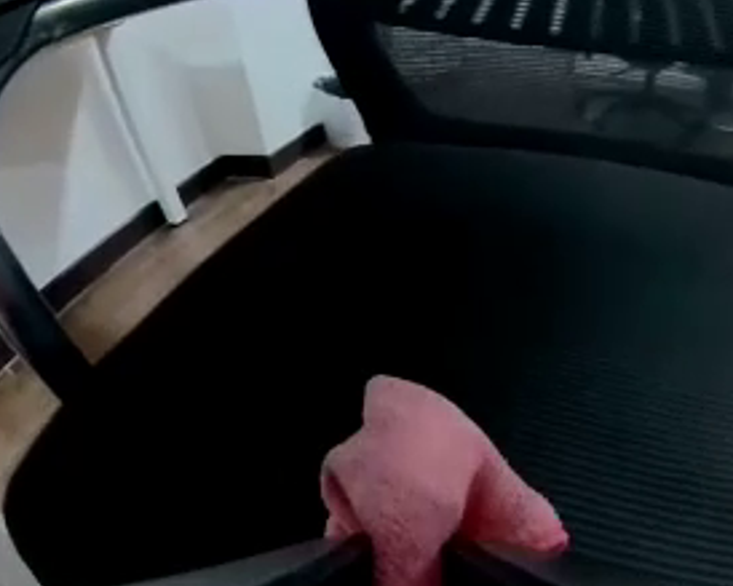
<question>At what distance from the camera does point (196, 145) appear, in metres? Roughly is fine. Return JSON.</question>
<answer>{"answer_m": 1.52}</answer>
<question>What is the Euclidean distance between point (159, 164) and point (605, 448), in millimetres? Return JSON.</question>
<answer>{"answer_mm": 1549}</answer>
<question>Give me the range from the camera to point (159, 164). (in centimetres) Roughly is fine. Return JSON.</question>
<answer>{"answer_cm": 135}</answer>
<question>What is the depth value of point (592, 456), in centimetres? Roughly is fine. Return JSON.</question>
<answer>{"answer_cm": 15}</answer>
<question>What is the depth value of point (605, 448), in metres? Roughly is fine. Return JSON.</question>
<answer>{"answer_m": 0.16}</answer>
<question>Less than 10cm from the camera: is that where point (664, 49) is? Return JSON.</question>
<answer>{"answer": false}</answer>
